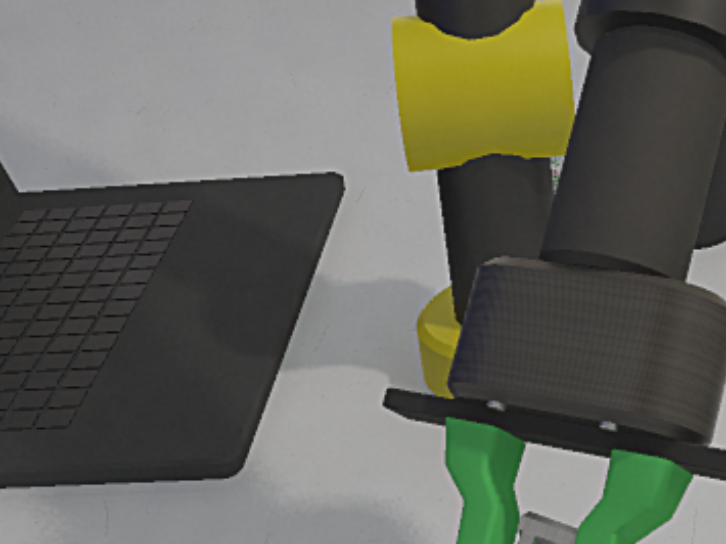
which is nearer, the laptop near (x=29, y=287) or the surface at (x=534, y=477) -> surface at (x=534, y=477)
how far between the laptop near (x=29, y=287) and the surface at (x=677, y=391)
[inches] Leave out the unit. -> 23.8
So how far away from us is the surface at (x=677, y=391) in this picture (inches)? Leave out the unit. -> 16.5
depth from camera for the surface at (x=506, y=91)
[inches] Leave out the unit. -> 28.3
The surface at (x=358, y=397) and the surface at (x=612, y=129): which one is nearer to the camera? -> surface at (x=612, y=129)
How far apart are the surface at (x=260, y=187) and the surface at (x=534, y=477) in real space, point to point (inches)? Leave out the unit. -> 14.7
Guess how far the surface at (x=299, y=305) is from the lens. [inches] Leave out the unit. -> 35.7
